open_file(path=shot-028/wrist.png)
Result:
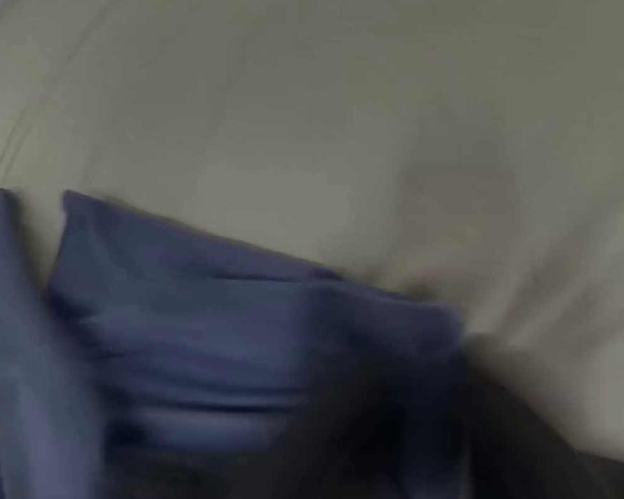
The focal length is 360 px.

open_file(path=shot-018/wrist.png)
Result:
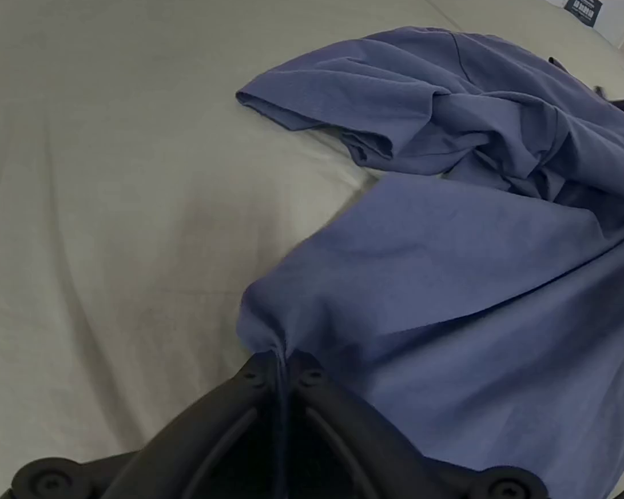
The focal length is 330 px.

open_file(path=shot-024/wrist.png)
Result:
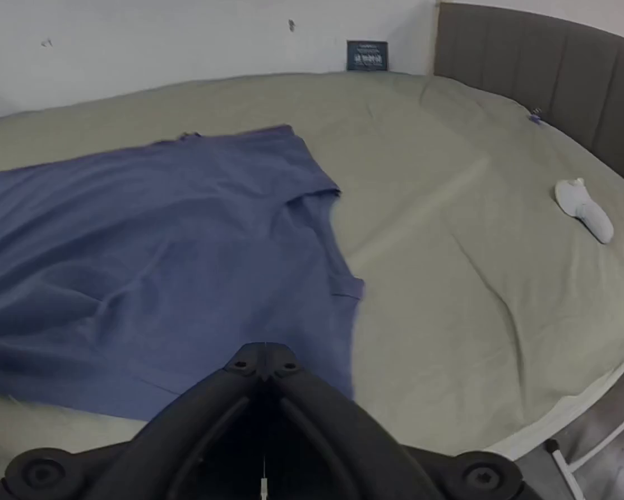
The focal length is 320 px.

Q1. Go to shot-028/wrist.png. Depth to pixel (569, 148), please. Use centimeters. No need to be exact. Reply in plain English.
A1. The z-distance from the camera to pixel (569, 148) is 12 centimeters.

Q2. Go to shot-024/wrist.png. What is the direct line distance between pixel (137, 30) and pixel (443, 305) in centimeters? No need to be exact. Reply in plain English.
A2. Pixel (137, 30) and pixel (443, 305) are 124 centimeters apart.

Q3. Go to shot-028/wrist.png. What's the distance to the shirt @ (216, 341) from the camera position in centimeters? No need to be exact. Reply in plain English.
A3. The image puts the shirt @ (216, 341) at a depth of 13 centimeters.

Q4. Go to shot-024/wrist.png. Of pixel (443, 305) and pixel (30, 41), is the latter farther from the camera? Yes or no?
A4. yes

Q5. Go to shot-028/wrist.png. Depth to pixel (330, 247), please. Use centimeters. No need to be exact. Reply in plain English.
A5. From where the picture was taken, pixel (330, 247) is about 14 centimeters away.

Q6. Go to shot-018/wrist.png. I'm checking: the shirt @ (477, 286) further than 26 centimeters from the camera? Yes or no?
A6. no

